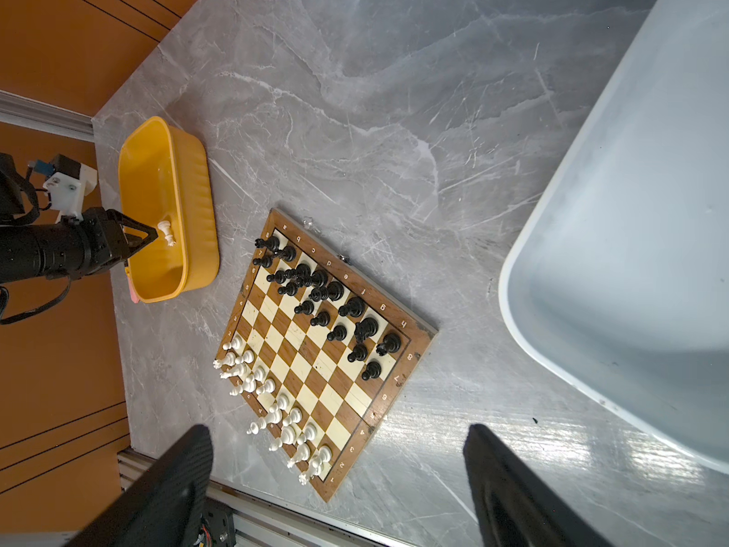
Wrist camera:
Q1. Pixel (346, 278) is how far from the camera? Answer in a sentence.
A1. Pixel (346, 278) has a depth from the camera of 331mm.

Q2. Pixel (293, 152) is how far from the camera? Answer in a sentence.
A2. Pixel (293, 152) has a depth from the camera of 372mm.

Q3. Pixel (261, 506) is how far from the camera? Answer in a sentence.
A3. Pixel (261, 506) has a depth from the camera of 447mm.

